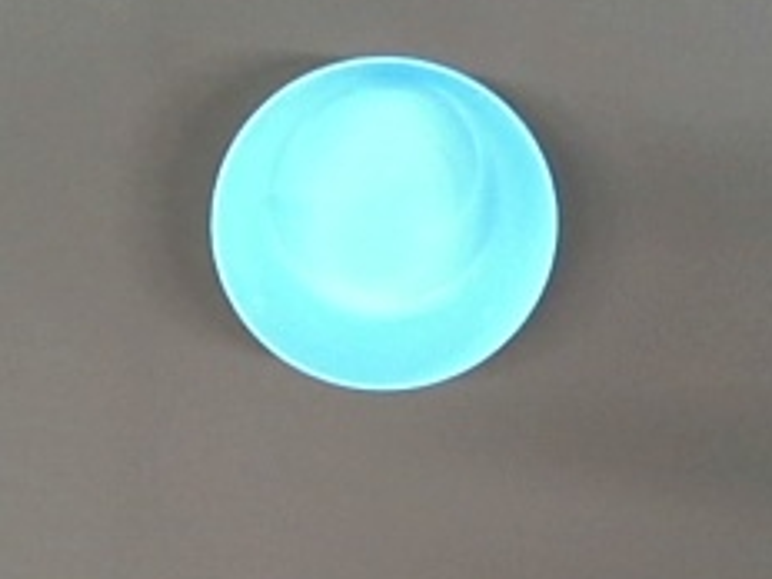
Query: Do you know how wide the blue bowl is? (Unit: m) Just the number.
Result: 0.122
